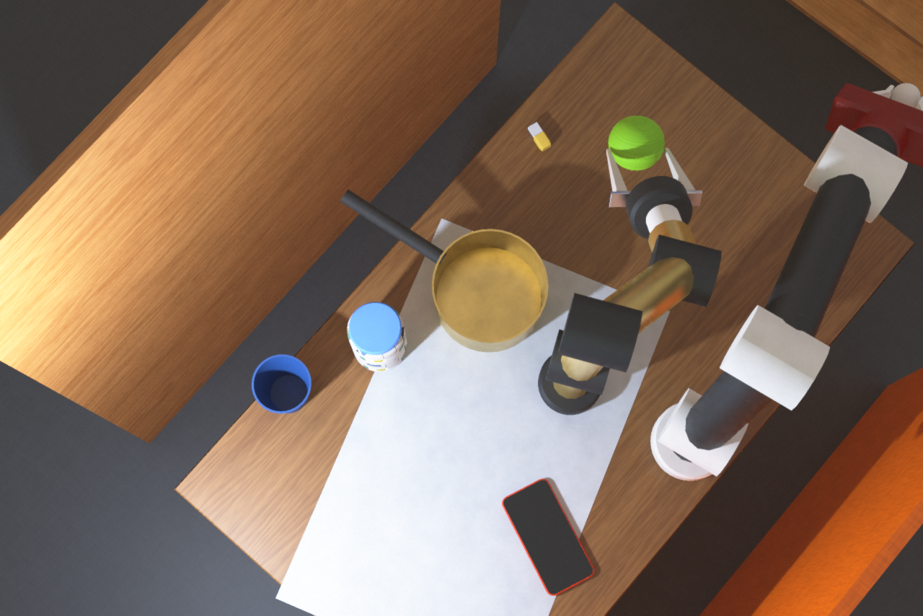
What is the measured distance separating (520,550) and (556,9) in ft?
4.411

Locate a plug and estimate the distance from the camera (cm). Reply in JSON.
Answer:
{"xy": [539, 137], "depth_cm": 232.2}

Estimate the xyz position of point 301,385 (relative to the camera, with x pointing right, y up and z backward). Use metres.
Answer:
(-0.239, -0.116, -2.256)

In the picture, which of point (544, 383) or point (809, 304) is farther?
point (544, 383)

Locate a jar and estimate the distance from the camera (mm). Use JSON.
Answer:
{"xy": [377, 336], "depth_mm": 2126}

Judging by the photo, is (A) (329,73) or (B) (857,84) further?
(B) (857,84)

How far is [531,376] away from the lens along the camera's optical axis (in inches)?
89.11

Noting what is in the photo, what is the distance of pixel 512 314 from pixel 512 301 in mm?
19

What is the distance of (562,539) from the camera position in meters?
2.207

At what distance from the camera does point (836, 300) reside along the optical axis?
2.289m

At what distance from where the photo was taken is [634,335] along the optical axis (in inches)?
65.57

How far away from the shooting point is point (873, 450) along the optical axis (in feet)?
8.312

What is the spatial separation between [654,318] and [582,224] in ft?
1.875

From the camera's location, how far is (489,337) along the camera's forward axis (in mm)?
2271

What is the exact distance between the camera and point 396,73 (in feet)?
8.385

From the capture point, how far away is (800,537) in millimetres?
2532

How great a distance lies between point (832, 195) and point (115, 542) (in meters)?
1.653

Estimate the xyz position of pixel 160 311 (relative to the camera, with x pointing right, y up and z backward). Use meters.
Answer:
(-0.481, -0.006, -2.407)
